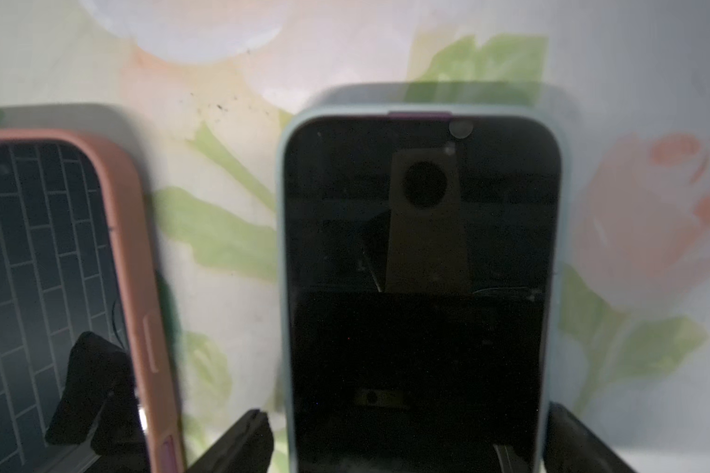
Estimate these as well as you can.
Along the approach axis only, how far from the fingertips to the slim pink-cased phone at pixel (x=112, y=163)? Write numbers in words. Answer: two centimetres
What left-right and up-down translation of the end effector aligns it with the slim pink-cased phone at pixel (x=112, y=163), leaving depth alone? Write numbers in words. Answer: left: eight centimetres and up: seven centimetres
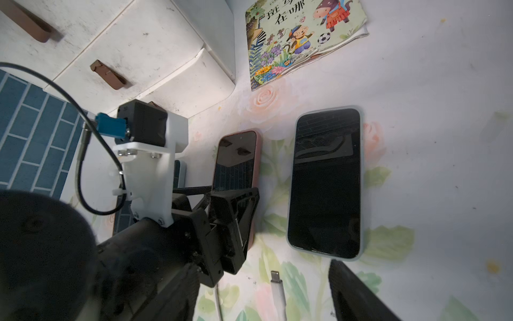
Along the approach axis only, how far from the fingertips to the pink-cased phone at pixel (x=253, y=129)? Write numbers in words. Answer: nineteen centimetres
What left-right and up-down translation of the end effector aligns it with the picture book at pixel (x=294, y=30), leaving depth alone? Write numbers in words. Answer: right: five centimetres and up: fourteen centimetres
